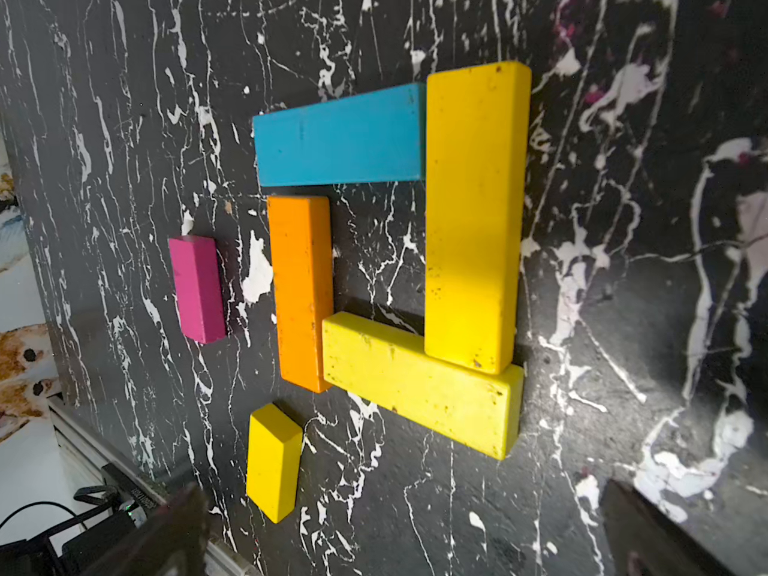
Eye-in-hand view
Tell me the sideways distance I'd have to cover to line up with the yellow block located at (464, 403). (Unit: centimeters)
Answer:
2 centimetres right
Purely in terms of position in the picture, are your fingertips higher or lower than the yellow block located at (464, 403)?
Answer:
lower
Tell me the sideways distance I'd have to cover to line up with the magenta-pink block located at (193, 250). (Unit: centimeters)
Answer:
13 centimetres left
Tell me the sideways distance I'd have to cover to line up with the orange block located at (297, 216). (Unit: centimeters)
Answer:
5 centimetres left
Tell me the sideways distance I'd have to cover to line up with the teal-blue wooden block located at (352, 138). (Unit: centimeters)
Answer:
2 centimetres left
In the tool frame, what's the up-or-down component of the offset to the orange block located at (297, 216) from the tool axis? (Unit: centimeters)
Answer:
3 centimetres up
